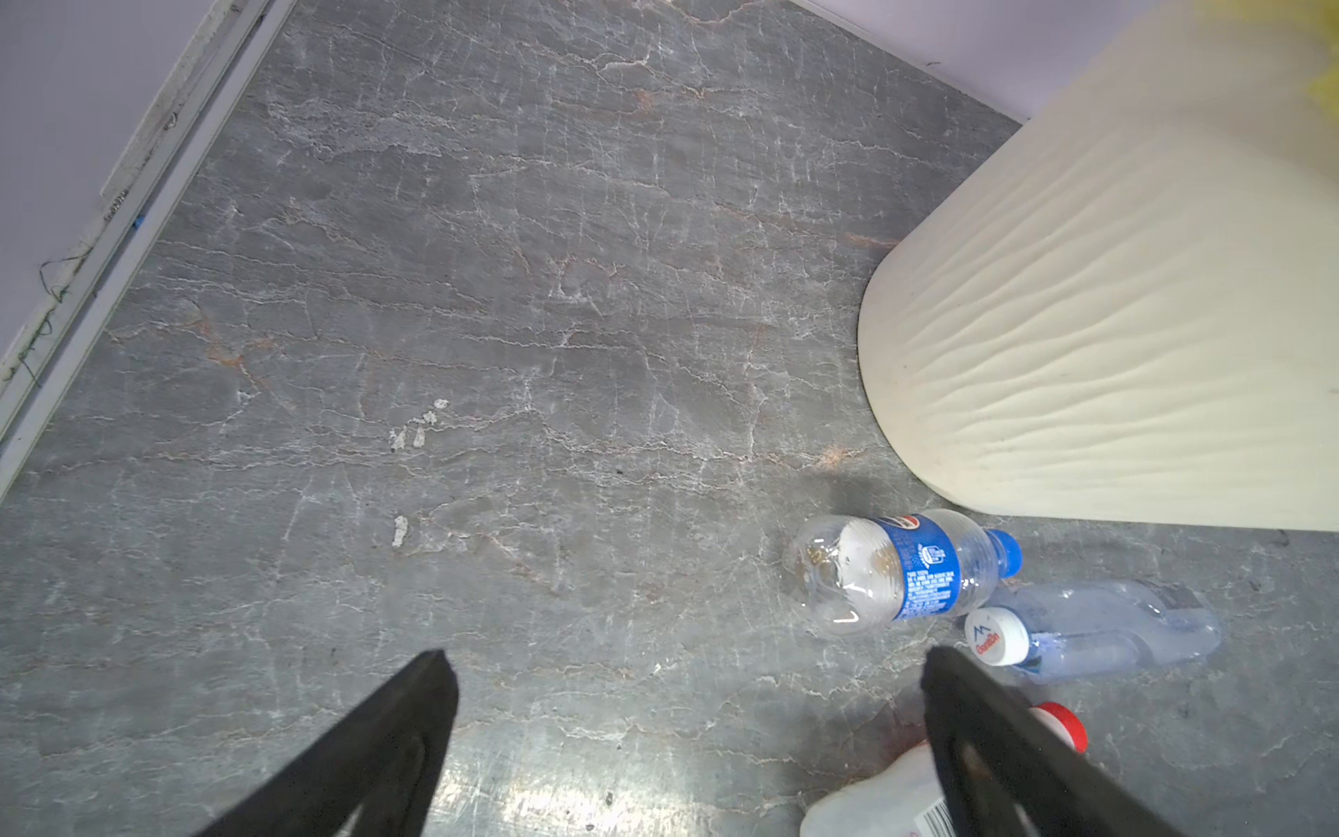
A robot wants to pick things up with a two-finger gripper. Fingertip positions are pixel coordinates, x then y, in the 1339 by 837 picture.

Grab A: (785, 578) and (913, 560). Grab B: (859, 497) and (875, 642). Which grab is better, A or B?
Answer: B

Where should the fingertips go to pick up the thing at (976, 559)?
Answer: [[829, 497], [910, 631]]

